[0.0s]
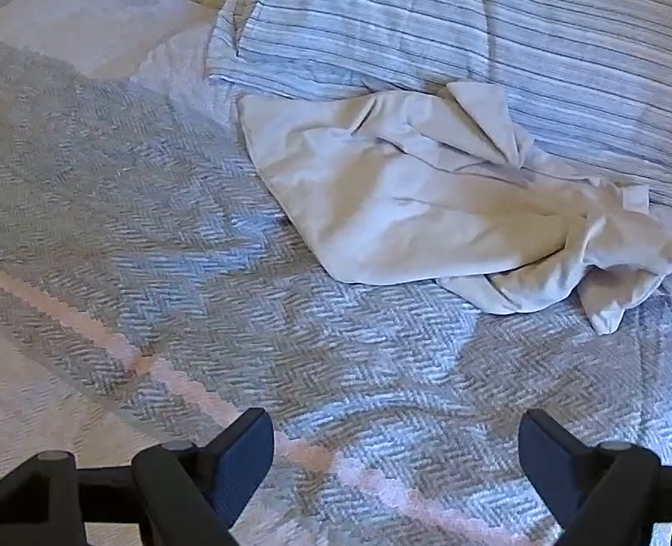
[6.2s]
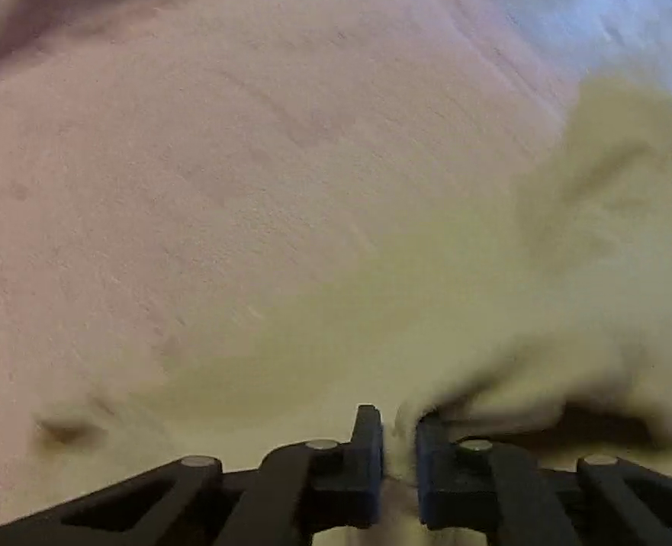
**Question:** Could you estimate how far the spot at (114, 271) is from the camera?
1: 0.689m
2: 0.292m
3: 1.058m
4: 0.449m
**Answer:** 2

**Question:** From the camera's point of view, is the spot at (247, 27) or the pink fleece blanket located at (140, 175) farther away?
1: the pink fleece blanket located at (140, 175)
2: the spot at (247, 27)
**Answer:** 2

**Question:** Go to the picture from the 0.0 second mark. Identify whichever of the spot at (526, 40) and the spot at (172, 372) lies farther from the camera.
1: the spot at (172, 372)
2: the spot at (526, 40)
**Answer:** 2

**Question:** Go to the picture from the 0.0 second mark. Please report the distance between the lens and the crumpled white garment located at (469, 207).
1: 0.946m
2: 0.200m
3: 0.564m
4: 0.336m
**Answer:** 3

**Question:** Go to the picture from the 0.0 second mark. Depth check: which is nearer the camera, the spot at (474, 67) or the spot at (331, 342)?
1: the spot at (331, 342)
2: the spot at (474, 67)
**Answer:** 1

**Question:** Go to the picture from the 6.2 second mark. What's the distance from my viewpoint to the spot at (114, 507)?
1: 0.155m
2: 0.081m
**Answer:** 2

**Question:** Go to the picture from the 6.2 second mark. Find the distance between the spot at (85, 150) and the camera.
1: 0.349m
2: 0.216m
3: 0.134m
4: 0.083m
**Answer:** 1

